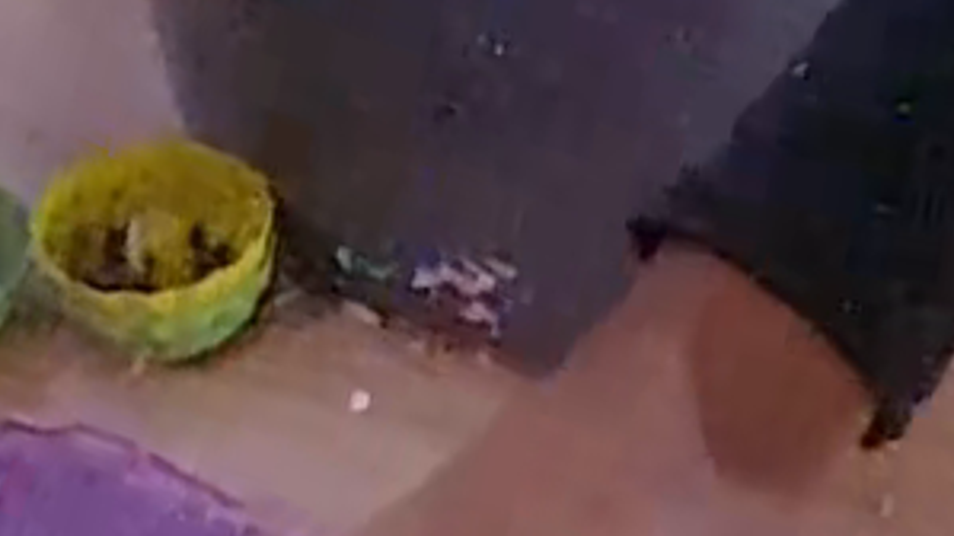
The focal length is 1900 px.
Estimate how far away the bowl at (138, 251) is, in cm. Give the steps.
Edges: (29, 251), (276, 251)
Real size ≈ 6.7 cm
Size in the image = 276 − 29 = 247 px
Depth = focal length × real size / size in the image = 1900 × 6.7 / 247 = 51.5 cm
